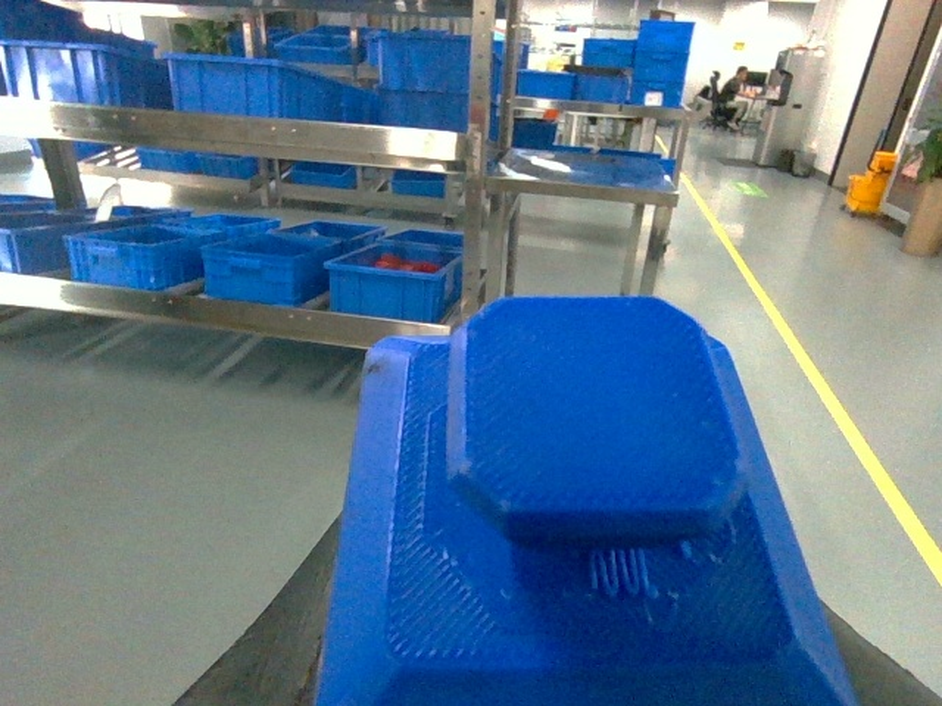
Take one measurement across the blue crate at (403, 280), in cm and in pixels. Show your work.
Real size: about 41.2 cm
Edges: (330, 272), (459, 287)
Size in the image = sqrt((459 - 330)^2 + (287 - 272)^2) = 130 px
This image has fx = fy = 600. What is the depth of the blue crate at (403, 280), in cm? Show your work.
Distance from the camera = focal length * real size / size in the image = 600 * 41.2 / 130 = 190.2 cm
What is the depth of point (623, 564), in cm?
6.2
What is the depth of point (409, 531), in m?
0.07
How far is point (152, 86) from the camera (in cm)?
175.7
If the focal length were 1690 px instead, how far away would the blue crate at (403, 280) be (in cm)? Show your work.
Distance from the camera = focal length * real size / size in the image = 1690 * 41.2 / 130 = 535.6 cm
